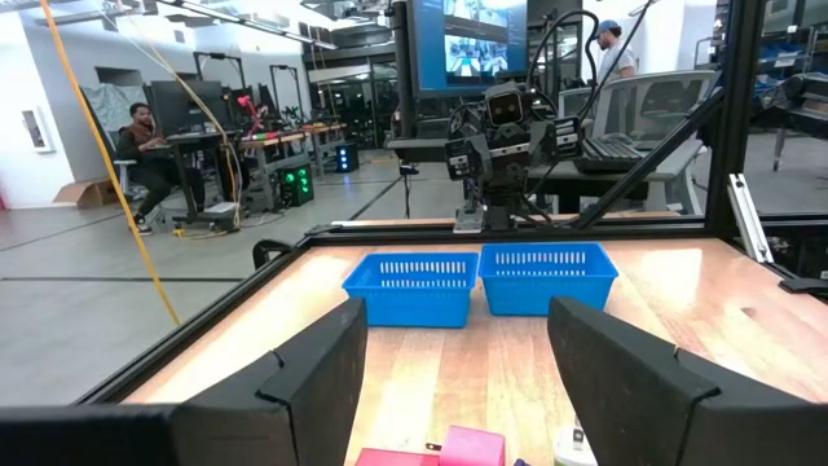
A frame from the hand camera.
* **the blue slatted plastic tray at pixel column 401, row 293 z distance from camera:** 47 cm.
* **the blue slatted plastic tray at pixel column 401, row 293 sideways distance from gripper:** Left 3 cm.
* **sideways move to the red charger block at pixel column 472, row 447:** Right 3 cm.
* **forward reach from the jaw tips to the red charger block at pixel column 472, row 447:** 12 cm.
